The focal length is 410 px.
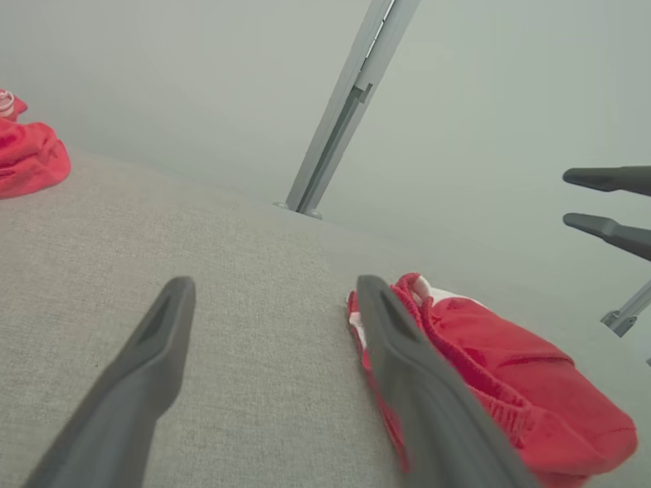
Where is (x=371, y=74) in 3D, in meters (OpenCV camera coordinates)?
(0.077, -0.292, 0.709)

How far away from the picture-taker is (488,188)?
890mm

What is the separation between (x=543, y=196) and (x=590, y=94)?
0.720 ft

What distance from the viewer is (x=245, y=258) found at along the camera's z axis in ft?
1.105

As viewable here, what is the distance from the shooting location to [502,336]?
0.967ft

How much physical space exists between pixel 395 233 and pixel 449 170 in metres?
0.169

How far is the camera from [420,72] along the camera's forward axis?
72.3cm

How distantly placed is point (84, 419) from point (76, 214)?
0.273 metres

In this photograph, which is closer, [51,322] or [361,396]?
[51,322]

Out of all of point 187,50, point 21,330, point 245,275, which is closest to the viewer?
point 21,330

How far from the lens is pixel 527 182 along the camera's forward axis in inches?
35.39

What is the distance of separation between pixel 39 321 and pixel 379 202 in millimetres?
717

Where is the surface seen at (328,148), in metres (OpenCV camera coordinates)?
(0.004, -0.179, 0.770)

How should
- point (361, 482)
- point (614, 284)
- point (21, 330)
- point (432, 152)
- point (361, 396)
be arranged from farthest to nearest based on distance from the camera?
1. point (614, 284)
2. point (432, 152)
3. point (361, 396)
4. point (361, 482)
5. point (21, 330)

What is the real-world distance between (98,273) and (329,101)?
554 millimetres

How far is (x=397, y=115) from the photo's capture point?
76.0 centimetres

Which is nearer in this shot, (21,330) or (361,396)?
(21,330)

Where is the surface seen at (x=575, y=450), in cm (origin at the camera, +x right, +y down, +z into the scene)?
(13.5, 11.3, 23.8)

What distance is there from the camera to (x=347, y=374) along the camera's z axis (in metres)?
0.278

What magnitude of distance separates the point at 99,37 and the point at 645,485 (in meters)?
0.799

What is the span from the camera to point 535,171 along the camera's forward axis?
88.8 centimetres

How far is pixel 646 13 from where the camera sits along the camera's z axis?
74.4 centimetres

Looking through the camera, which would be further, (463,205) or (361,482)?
(463,205)
